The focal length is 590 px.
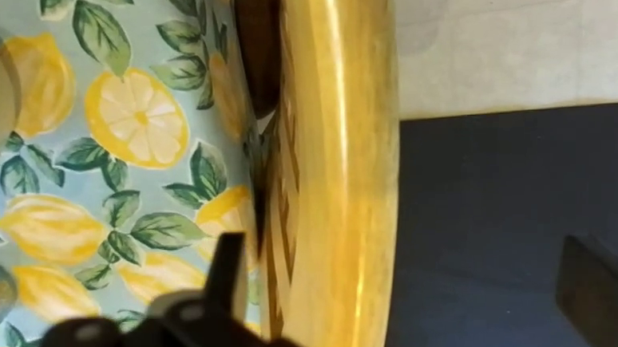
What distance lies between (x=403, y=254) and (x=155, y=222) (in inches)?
39.87

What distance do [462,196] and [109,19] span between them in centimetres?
104.0

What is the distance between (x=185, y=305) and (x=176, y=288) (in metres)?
0.40

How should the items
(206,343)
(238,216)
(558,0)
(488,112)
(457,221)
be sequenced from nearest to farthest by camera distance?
(206,343) → (238,216) → (558,0) → (488,112) → (457,221)

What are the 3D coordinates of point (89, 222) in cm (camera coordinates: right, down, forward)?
(-18.0, 4.0, 47.5)

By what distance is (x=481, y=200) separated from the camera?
1.30 metres

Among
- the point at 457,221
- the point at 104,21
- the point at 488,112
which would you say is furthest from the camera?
the point at 457,221

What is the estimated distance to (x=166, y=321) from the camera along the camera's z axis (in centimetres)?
11.1

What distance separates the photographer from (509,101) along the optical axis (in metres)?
1.18

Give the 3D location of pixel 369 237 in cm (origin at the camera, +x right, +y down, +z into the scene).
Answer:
(2.1, 2.3, 20.7)

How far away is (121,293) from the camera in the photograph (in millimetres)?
509

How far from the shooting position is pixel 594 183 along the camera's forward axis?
1243mm

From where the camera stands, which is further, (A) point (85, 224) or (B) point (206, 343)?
(A) point (85, 224)

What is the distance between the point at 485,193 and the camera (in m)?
1.29

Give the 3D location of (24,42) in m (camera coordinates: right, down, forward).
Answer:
(-0.199, -0.091, 0.406)

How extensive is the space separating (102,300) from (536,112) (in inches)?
37.58

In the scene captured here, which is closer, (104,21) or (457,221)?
(104,21)

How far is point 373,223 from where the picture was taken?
0.20 meters

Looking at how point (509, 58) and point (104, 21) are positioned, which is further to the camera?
point (509, 58)

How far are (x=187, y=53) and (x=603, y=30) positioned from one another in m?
0.95

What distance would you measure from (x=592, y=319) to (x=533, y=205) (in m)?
1.22

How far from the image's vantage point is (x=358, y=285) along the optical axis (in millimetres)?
215

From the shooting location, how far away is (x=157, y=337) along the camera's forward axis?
4.40 inches
